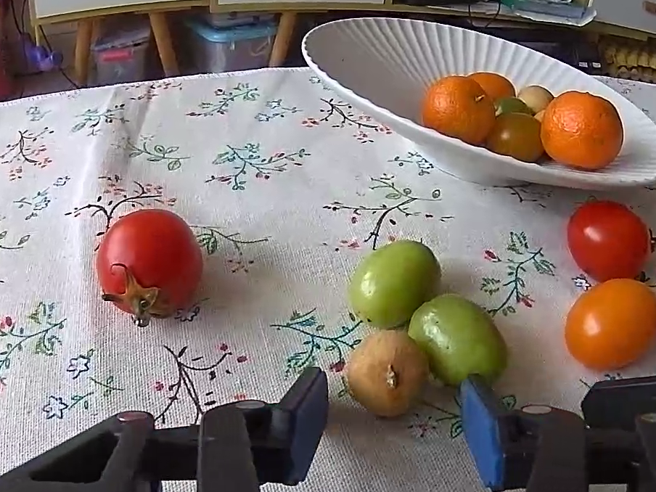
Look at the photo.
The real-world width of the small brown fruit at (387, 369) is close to 1 inch.
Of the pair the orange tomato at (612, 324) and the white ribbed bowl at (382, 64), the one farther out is the white ribbed bowl.
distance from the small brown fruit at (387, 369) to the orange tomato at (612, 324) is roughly 3 inches
